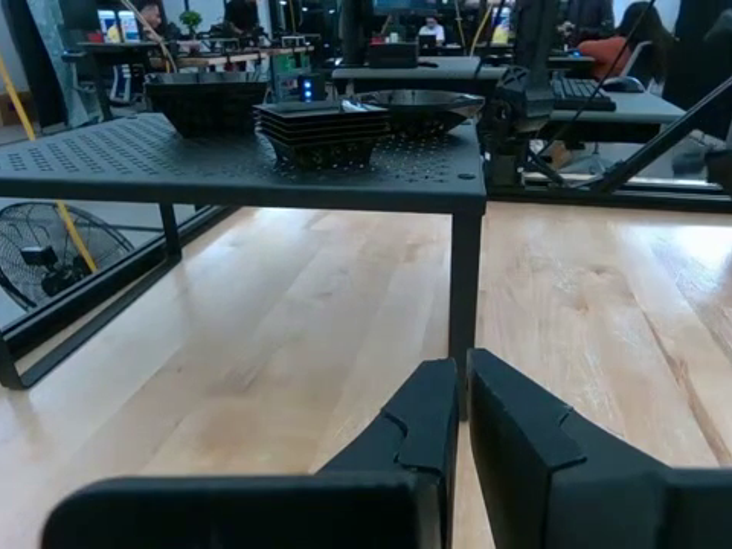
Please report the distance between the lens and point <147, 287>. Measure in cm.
about 52.3 cm
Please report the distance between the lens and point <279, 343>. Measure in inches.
about 16.6 in
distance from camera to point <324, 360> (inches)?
about 15.6 in
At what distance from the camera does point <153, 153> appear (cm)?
about 32.6 cm
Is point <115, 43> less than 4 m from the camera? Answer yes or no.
yes
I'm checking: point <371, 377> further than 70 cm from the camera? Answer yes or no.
no
